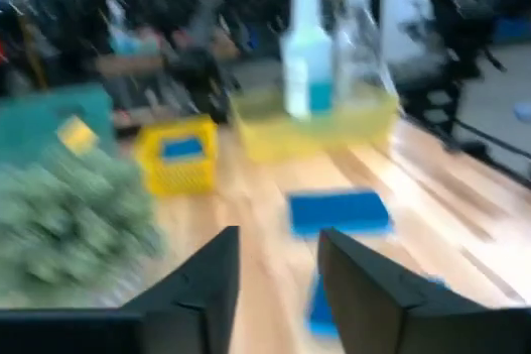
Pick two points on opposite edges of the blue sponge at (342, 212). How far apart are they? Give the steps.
Real size ≈ 10.5 cm
Edges: (290, 216), (386, 210)
Size in the image = √((386 - 290)² + (216 - 210)²) = 96 px
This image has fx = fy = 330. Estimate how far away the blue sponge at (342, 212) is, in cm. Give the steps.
Depth = focal length · real size / size in the image = 330 · 10.5 / 96 = 36.1 cm
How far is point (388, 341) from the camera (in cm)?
6.3
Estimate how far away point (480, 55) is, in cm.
71.3
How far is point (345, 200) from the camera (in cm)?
38.1
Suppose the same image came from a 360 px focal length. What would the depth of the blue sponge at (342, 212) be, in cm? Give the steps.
Depth = focal length · real size / size in the image = 360 · 10.5 / 96 = 39.4 cm
